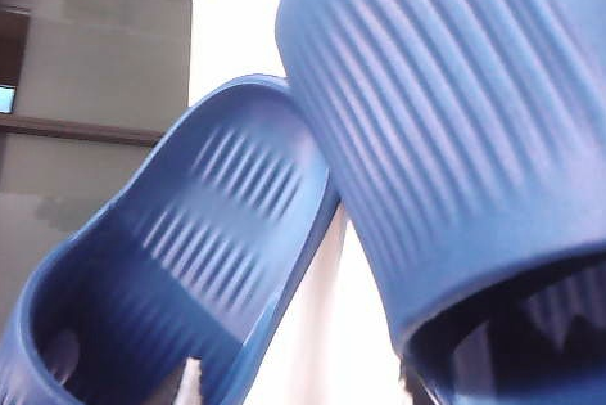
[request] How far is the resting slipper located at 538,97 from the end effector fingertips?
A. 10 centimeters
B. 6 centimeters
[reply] B
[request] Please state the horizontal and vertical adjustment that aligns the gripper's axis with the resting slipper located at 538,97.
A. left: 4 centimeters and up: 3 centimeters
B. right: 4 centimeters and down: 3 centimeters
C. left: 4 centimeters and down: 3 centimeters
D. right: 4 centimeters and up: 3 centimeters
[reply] D
